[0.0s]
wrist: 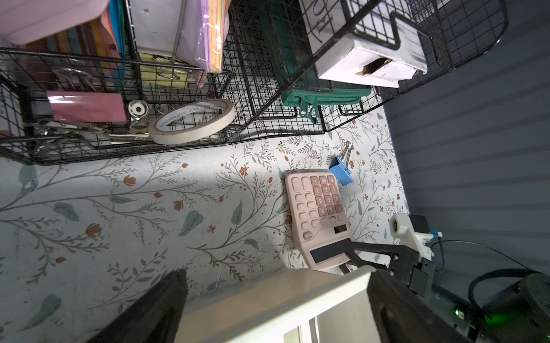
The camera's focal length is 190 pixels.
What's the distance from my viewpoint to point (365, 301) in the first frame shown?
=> approximately 21.6 cm
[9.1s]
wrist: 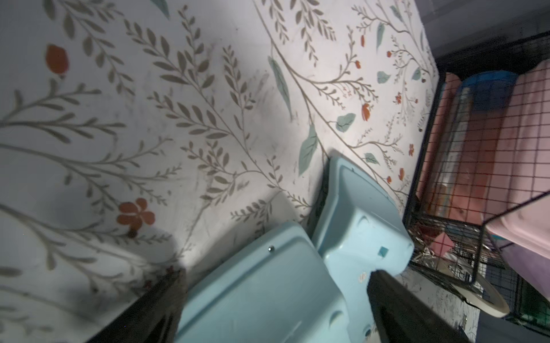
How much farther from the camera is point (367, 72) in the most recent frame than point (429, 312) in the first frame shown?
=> 12.6 cm
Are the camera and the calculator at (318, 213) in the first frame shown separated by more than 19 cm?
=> yes
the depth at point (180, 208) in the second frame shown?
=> approximately 10.1 cm
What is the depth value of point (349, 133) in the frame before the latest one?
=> approximately 44.3 cm
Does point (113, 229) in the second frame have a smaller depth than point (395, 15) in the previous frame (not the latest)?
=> yes
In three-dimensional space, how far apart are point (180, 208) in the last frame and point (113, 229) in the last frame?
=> approximately 2.7 cm
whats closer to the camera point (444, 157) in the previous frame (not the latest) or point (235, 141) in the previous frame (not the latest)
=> point (235, 141) in the previous frame (not the latest)
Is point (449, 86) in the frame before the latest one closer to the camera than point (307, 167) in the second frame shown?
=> no
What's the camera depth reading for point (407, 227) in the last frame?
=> approximately 24.8 cm
